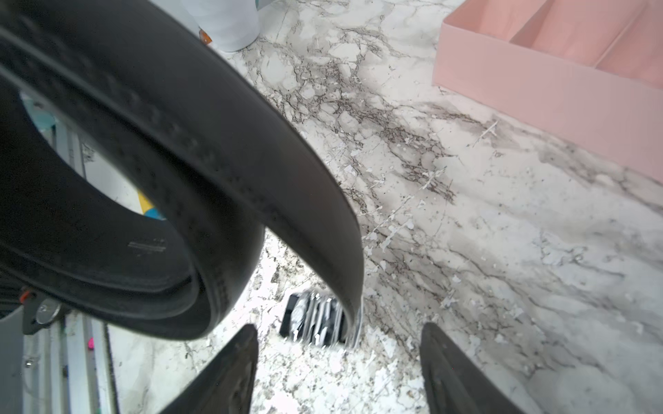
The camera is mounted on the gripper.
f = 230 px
Distance from camera to the surface at x=499, y=108: does it exceed 10 cm?
(A) Yes (B) No
A
Depth estimate for the surface at x=117, y=365, please.
(A) 24 cm (B) 87 cm (C) 46 cm (D) 167 cm
A
Range to the surface at x=260, y=60?
(A) 42 cm (B) 65 cm
A
Let me know whether the surface at x=556, y=275 is farther from the camera than 12 cm.
(A) Yes (B) No
A
Looking at this photo, what's the depth of the surface at x=372, y=33?
(A) 38 cm (B) 67 cm
A
depth from camera for the surface at x=367, y=160
(A) 87 cm (B) 16 cm (C) 50 cm (D) 28 cm
D
What's the 3D distance the surface at x=367, y=160 to the surface at x=499, y=108?
(A) 76 cm (B) 16 cm (C) 35 cm
B
How far into the scene is the surface at x=359, y=348, counting from the camera?
(A) 20 cm (B) 40 cm (C) 5 cm (D) 10 cm
A
